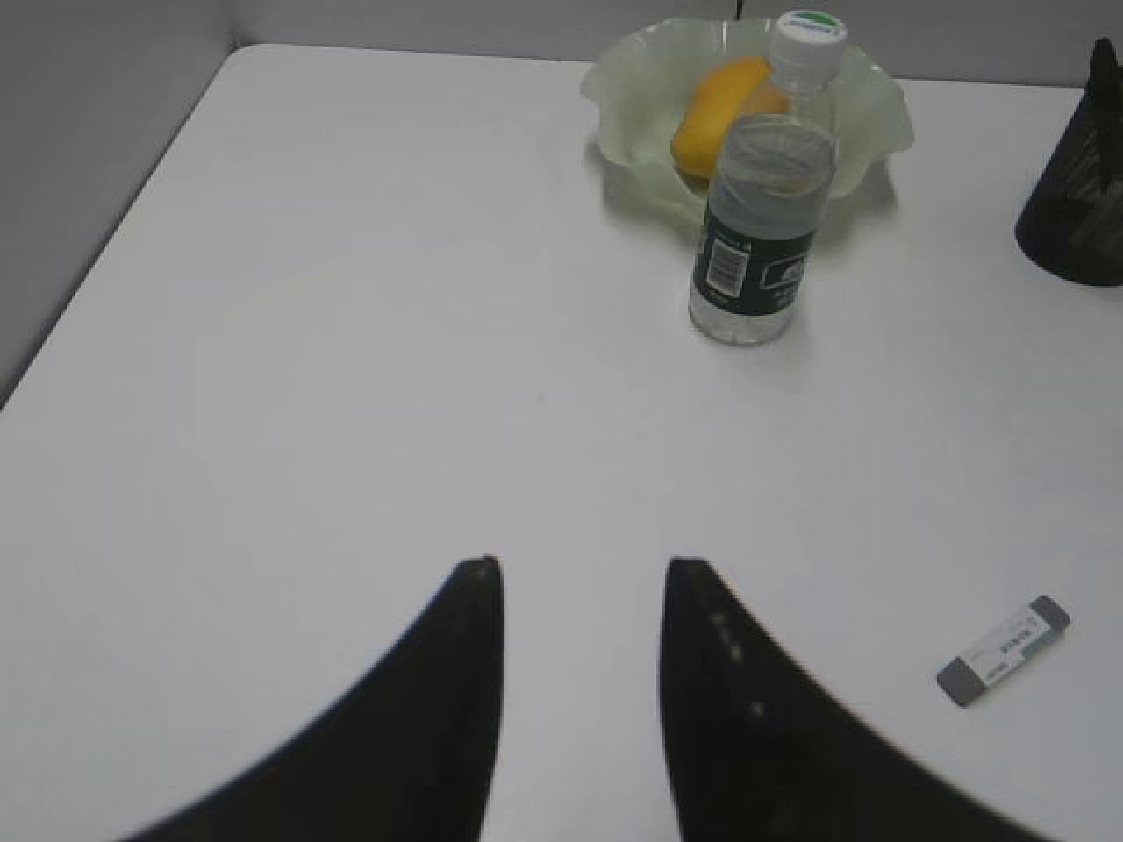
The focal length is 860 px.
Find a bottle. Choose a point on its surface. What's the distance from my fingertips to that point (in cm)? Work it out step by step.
Where the fingertips would meet: pixel (581, 643), depth: about 12.0 cm
Bottle: pixel (774, 174), depth: about 40.9 cm
Forward = object depth - fingertip depth = 40.9 - 12.0 = 28.9 cm
Right of the fingertips: about 9.8 cm
Down from the fingertips: about -13.6 cm
Distance = sqrt(forward^2 + right^2 + down^2) = sqrt(28.9^2 + 9.8^2 + (-13.6)^2) = 33.4 cm
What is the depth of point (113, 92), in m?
0.523
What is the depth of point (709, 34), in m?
0.615
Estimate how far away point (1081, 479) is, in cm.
43.2
